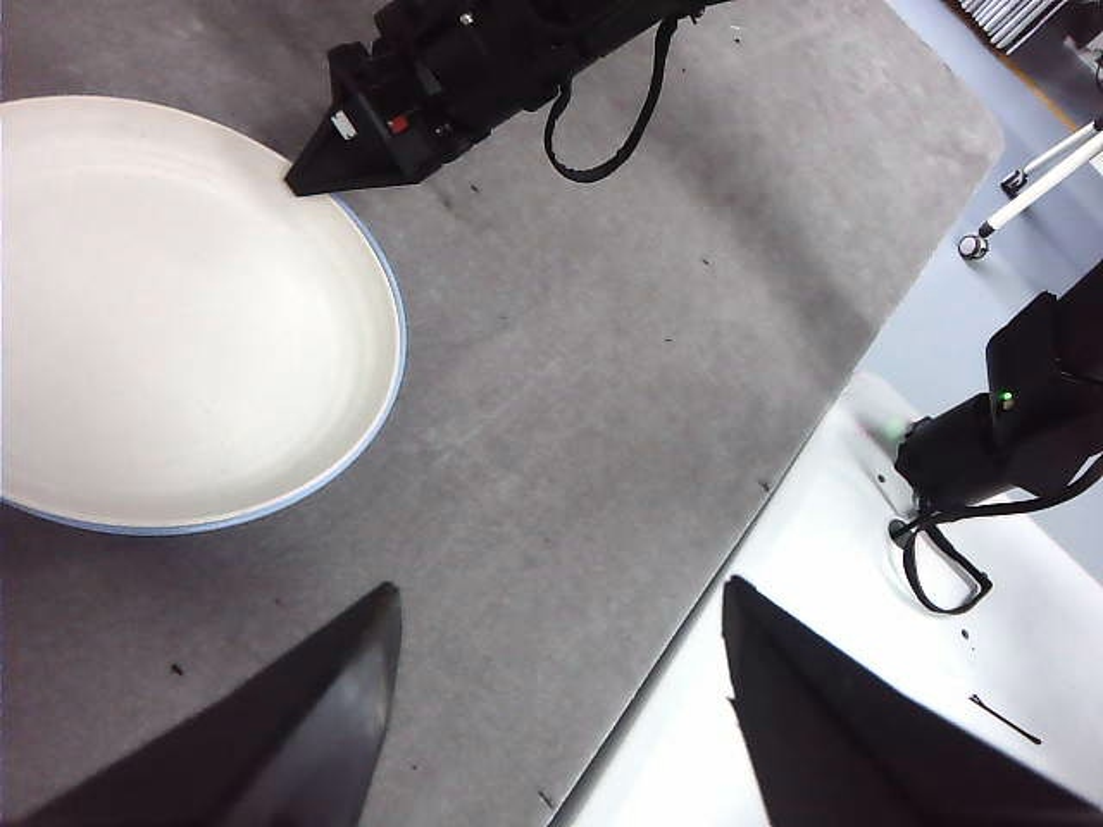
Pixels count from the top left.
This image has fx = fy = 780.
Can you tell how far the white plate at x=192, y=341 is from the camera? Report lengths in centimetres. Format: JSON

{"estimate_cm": 33.1}

